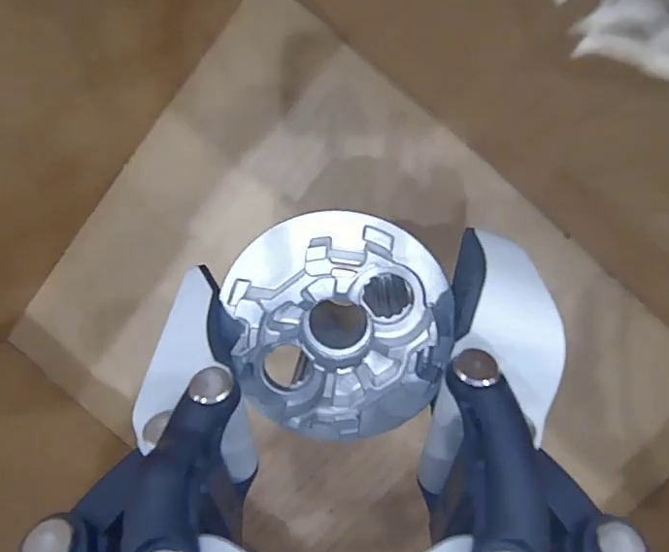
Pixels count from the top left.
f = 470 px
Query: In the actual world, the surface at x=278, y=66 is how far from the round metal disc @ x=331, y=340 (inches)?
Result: approx 6 in
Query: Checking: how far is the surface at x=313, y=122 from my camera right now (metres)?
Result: Close to 0.20 m.
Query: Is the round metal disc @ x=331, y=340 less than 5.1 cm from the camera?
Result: no
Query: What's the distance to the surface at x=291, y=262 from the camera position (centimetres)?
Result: About 11 cm.
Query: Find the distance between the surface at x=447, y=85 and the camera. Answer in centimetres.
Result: Around 14 cm.
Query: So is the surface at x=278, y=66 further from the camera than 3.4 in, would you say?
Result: yes
